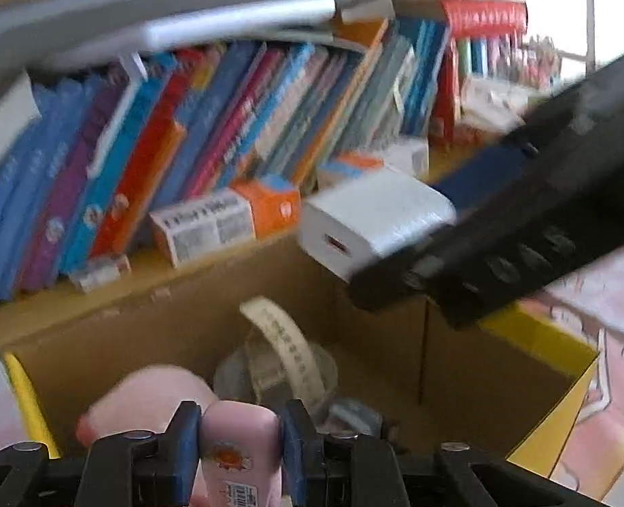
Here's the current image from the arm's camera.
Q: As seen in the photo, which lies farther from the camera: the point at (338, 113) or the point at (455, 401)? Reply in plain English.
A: The point at (338, 113), it's more distant.
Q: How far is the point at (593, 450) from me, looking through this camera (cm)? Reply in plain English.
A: It's 29.4 centimeters away.
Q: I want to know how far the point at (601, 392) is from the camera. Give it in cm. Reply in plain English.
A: About 33.8 centimeters from the camera.
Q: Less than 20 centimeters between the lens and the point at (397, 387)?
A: No
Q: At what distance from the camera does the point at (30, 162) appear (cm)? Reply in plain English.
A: I'd estimate 40.6 centimeters.
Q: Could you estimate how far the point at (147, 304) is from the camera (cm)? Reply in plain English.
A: Close to 29.4 centimeters.
